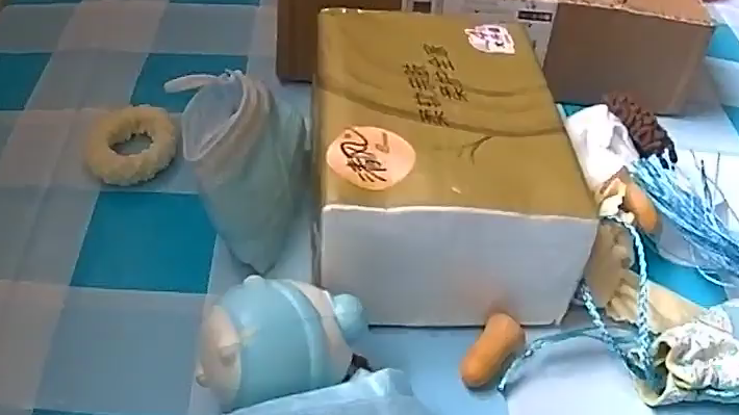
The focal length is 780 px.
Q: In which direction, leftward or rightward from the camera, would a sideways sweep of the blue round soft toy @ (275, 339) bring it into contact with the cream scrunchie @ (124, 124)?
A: Leftward.
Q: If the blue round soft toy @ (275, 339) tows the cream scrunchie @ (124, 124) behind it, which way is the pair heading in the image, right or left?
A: Right.
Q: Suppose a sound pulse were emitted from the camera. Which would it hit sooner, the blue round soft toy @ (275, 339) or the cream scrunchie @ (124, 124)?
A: The blue round soft toy.
